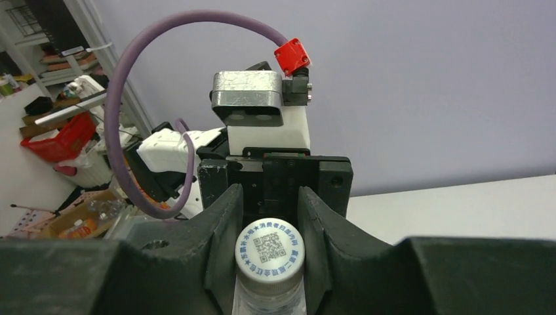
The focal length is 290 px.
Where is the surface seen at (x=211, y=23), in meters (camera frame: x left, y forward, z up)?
(0.130, 0.570, 0.268)

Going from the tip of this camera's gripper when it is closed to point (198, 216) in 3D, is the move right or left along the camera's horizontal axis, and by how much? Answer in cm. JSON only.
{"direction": "left", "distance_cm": 2.4}

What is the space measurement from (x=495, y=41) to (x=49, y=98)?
10.249 ft

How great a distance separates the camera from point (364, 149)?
73.2 centimetres

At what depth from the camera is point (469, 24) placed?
1.807 ft

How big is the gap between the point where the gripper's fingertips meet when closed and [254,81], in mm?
65

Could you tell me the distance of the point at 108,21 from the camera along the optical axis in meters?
0.578

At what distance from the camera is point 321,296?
0.078 metres

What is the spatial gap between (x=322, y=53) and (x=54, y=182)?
2529mm

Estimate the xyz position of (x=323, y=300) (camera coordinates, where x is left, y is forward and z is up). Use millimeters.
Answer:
(-13, 76, -39)

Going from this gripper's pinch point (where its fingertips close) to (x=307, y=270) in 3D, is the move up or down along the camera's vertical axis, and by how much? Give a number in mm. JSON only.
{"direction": "down", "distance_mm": 25}

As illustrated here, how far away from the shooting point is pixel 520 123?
673 millimetres

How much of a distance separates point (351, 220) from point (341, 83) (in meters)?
0.365

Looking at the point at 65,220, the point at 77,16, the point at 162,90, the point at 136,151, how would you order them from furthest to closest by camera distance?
the point at 65,220 > the point at 162,90 > the point at 77,16 > the point at 136,151

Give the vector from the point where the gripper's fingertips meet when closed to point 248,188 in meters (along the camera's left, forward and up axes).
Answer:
(0.017, 0.065, -0.005)

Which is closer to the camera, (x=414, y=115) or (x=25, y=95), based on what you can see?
(x=414, y=115)

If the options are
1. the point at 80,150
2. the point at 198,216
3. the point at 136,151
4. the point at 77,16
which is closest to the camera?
the point at 198,216

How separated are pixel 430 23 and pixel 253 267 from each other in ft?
2.056

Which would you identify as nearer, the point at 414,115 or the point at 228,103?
the point at 228,103

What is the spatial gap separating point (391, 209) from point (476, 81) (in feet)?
1.195

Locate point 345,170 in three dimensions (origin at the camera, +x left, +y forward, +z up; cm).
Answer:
(-4.5, 18.3, -0.8)

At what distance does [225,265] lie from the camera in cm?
9.7

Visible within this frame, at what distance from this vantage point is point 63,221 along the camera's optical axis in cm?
140.2

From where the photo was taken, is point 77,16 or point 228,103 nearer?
point 228,103

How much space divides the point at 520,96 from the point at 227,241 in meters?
0.795

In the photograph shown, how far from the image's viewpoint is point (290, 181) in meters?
0.203

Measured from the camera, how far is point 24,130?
2142mm
